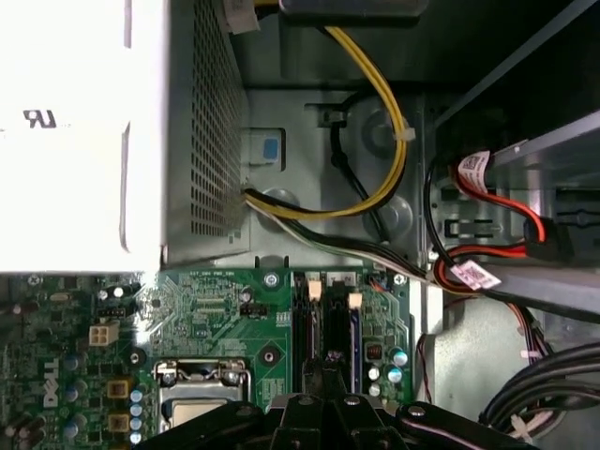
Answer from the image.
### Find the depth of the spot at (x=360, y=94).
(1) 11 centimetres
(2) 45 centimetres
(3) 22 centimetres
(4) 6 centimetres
3

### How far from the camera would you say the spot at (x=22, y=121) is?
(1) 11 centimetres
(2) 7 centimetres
2

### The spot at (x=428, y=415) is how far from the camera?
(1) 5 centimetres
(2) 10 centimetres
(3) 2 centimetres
2

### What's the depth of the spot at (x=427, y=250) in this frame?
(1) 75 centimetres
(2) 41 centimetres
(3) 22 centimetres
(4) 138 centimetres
3

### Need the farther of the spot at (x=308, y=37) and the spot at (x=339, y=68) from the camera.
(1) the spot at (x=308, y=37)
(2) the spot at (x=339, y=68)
2

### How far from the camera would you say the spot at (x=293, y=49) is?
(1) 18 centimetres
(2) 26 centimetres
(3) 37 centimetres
1

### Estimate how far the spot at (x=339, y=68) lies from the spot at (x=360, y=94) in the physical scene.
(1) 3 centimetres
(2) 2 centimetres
1

